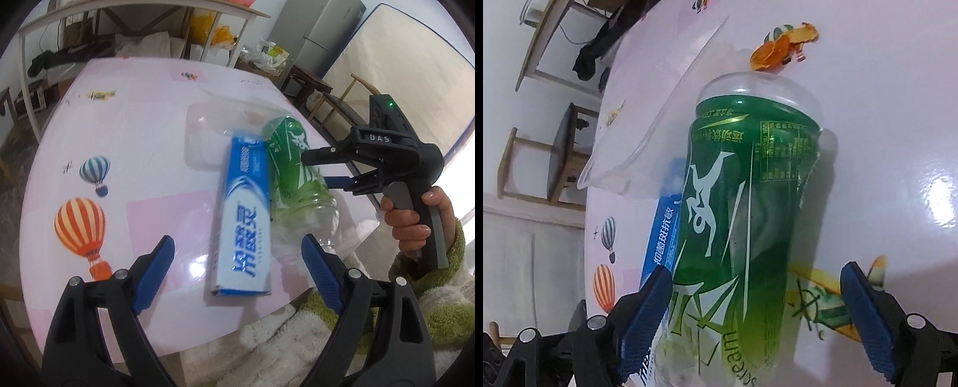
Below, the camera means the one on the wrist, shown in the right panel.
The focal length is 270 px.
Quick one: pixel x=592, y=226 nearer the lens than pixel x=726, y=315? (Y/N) N
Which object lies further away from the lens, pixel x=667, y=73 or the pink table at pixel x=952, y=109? Pixel x=667, y=73
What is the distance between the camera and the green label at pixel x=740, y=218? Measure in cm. 10.9 centimeters
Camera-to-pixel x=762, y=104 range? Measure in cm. 11.0 centimeters
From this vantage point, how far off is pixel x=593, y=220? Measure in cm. 38.3 centimeters
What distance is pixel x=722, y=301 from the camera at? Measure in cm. 10.5 centimeters
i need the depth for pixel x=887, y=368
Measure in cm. 5.5 centimeters
